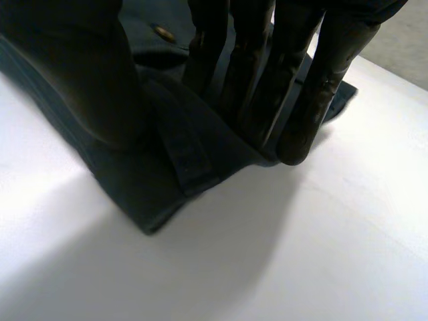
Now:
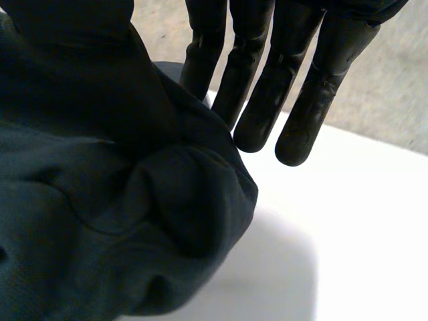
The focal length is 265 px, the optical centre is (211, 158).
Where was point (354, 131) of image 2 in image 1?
[382, 64]
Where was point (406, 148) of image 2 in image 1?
[425, 88]
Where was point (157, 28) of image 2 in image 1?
out of view
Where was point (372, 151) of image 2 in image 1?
[391, 81]
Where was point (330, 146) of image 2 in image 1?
[354, 68]
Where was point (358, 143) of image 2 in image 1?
[381, 73]
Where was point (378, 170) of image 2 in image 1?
[389, 94]
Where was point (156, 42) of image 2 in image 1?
out of view
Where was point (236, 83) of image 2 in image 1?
moved
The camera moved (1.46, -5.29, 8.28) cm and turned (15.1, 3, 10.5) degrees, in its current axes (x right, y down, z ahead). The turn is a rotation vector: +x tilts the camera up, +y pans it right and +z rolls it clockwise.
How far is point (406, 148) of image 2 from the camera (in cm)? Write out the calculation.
Match in image 1: (425, 88)
Lens distortion: small
With the camera's turn undone = (425, 88) rotated by (-15.1, -3, -10.5) degrees = (385, 127)
Disparity in x = 385 - 406 = -21 px
Pixels from centre = 385 - 211 = 174 px
Depth = (focal length · move right - pixels from centre · move ahead) / disparity = (265 · 1.46 - 174 · 8.28) / (-21) = (386.9 - 1440.72) / (-21) = -1053.82 / (-21) = 50.2 cm
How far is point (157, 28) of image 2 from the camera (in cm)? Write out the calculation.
Match in image 1: out of view, so can't triangulate
Depth ≈ 68.7 cm
